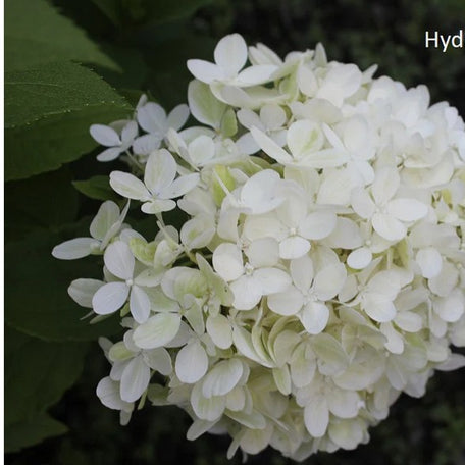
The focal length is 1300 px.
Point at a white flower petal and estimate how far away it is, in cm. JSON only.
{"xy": [157, 330], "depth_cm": 47.6}
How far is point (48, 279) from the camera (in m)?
0.564
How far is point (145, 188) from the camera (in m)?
0.501
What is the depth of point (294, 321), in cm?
50.1
